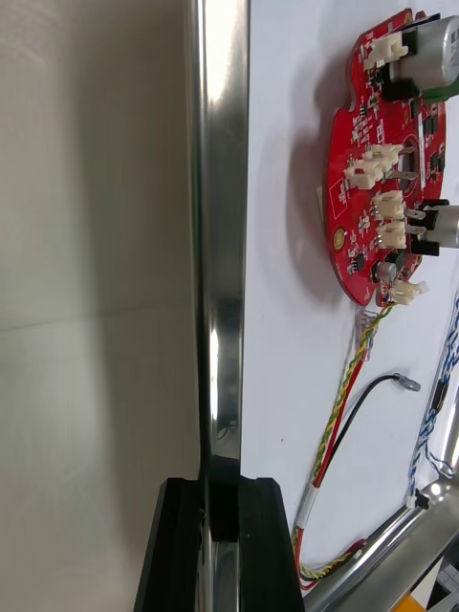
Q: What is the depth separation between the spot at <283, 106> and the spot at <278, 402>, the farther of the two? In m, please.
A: around 0.053m
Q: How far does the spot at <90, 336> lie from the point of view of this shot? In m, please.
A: around 0.134m
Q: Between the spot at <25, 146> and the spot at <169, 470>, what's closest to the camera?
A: the spot at <25, 146>
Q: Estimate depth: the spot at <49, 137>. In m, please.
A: around 0.107m
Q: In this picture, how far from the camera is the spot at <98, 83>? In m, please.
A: around 0.108m
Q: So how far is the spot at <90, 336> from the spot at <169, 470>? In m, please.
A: around 0.080m
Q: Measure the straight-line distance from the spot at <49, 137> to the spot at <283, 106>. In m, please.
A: around 0.085m
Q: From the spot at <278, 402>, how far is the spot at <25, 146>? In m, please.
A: around 0.155m
